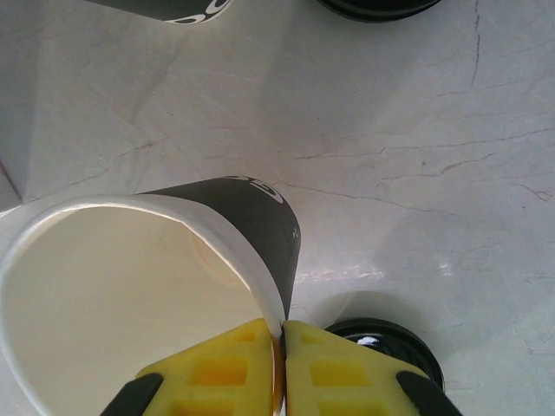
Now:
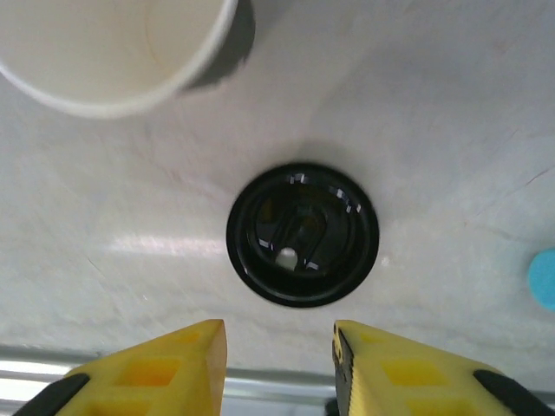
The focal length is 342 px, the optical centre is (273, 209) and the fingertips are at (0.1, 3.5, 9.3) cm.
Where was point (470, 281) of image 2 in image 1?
[546, 402]
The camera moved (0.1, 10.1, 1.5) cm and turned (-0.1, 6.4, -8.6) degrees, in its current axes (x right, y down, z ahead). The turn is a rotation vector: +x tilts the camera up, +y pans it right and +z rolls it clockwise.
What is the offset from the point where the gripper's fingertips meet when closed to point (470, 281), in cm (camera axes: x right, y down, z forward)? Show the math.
Same point in image 1: (546, 402)
Lens distortion: small
Corrected for the turn = (546, 402) rotated by (0.1, -6.4, 8.6) degrees = (460, 420)
Shift in y = 420 - 281 = 139 px
Pixels from centre = 420 - 209 = 211 px
Depth = (focal length * move down - pixels from centre * move ahead) / shift = (342 * 10.1 - 211 * 1.5) / 139 = (3454.2 - 316.5) / 139 = 3137.7 / 139 = 22.6 cm
Right of the camera ~ 13.2 cm
Down from the camera ~ 4.8 cm
From the fingertips = (right, down, depth) - fingertips = (13.2, 4.8, 22.6) - (0.1, 3.5, 9.3) = (13.1, 1.3, 13.3) cm
Would the fingertips close on that exact spot? no
